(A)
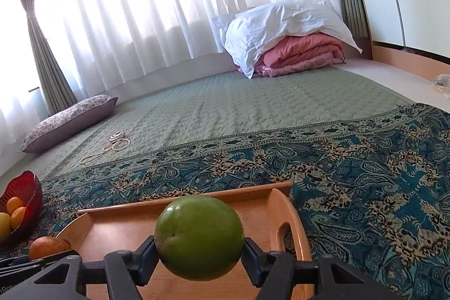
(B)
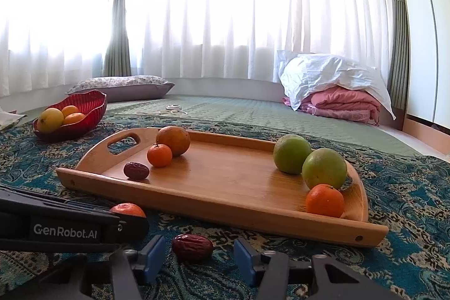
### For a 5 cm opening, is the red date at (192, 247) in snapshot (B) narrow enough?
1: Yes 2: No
1

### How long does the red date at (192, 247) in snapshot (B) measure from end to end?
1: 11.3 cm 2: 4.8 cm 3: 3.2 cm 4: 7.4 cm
3

